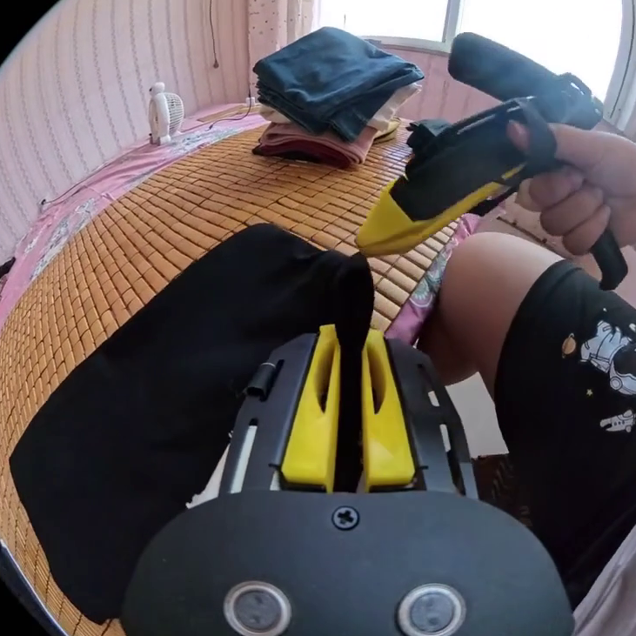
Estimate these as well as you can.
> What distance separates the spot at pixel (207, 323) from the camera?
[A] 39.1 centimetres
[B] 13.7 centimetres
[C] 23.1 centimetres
C
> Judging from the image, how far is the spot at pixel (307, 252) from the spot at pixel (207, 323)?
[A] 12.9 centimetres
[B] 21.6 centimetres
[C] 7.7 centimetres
A
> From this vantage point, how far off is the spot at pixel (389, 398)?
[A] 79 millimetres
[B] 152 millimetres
A
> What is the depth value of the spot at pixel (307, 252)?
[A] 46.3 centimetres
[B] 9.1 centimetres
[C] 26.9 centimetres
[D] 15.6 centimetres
C
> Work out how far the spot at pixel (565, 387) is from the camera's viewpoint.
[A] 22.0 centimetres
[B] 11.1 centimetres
B
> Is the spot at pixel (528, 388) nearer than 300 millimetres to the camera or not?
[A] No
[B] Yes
B
